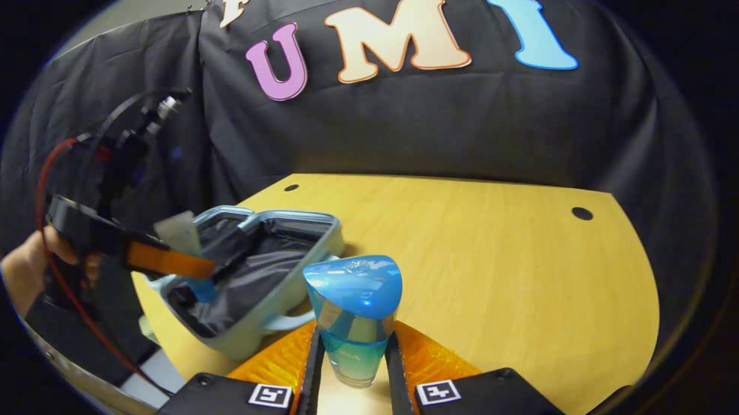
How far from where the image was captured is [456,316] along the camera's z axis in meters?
0.27

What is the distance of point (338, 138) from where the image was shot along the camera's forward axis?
2.538 feet

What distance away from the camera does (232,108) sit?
2.898ft

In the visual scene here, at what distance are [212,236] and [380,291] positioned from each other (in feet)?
1.86

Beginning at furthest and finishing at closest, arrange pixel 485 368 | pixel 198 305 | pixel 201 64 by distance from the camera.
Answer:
pixel 201 64 → pixel 198 305 → pixel 485 368

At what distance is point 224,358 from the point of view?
24.5 cm

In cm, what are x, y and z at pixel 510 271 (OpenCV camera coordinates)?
(22.2, 11.0, 31.8)

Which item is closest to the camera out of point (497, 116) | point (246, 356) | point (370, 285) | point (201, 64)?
point (370, 285)

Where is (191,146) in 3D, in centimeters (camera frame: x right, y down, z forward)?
(-83.7, -34.3, 88.5)

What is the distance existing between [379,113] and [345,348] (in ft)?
2.28

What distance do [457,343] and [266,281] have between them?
0.34 m

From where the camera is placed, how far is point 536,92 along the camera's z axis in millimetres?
442

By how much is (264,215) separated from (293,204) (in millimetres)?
205

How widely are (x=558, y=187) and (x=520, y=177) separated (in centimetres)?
12.4

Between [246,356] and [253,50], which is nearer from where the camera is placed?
[246,356]

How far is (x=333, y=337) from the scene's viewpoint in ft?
0.34

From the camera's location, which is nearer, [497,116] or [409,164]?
[497,116]

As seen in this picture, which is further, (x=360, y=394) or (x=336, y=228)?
(x=336, y=228)

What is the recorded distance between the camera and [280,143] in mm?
886

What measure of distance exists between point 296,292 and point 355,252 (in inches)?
5.95

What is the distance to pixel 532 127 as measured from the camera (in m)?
0.50

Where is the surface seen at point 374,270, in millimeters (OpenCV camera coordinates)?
(2, 31, 101)

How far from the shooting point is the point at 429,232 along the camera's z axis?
1.503 ft
